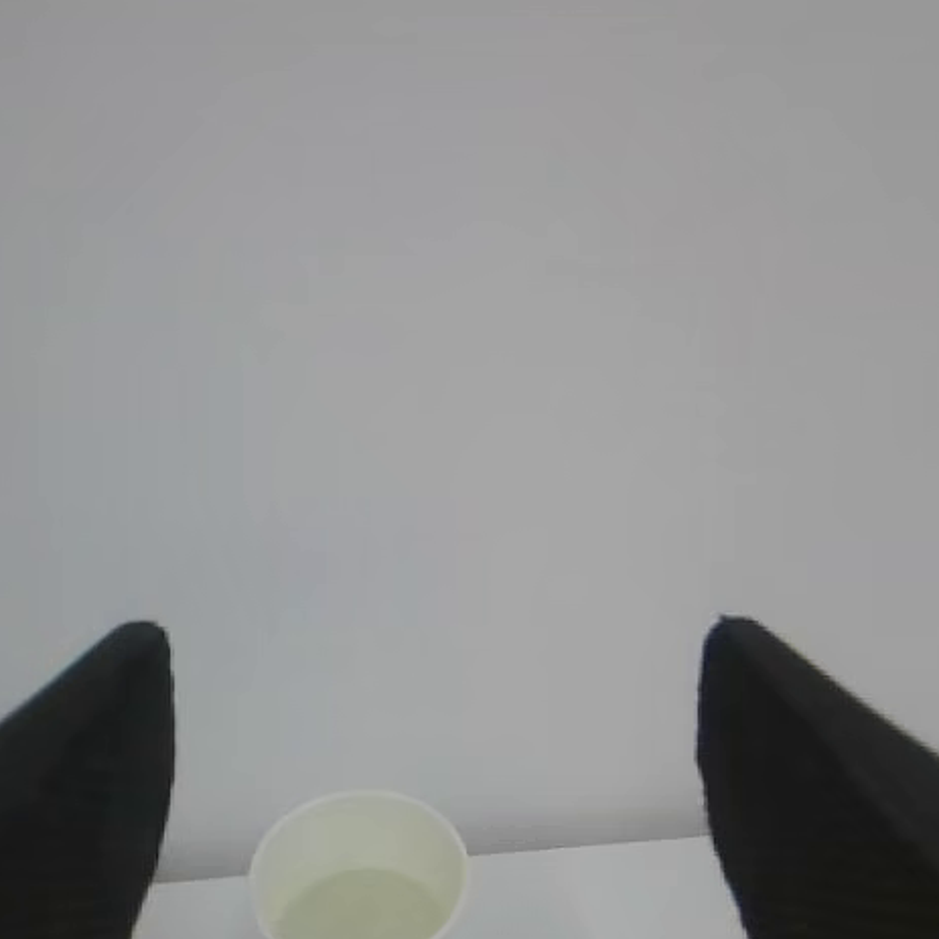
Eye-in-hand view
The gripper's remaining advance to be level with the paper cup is twenty-four centimetres.
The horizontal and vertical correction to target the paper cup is three centimetres left and twenty-six centimetres down.
